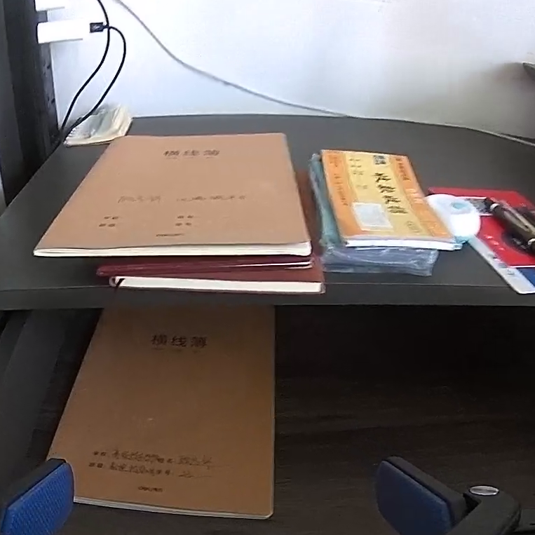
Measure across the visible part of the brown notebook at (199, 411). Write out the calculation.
Real size ≈ 18.3 cm
Edge pixels: (64, 410), (273, 412)
Size in the image = √((273 - 64)² + (412 - 410)²) = 209 px
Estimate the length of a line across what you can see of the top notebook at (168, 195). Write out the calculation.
Real size ≈ 18.2 cm
Edge pixels: (71, 196), (298, 194)
Size in the image = √((298 - 71)² + (196 - 194)²) = 227 px
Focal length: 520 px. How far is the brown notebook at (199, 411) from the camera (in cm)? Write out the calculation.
Depth = focal length × real size / size in the image = 520 × 18.3 / 209 = 45.5 cm
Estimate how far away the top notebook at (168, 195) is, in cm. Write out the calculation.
Depth = focal length × real size / size in the image = 520 × 18.2 / 227 = 41.7 cm
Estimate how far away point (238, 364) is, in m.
0.491
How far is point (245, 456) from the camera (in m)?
0.409
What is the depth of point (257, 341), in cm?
51.6
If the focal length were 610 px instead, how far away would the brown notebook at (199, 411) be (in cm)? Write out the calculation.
Depth = focal length × real size / size in the image = 610 × 18.3 / 209 = 53.4 cm
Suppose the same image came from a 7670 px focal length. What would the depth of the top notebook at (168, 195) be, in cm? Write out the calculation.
Depth = focal length × real size / size in the image = 7670 × 18.2 / 227 = 615.0 cm
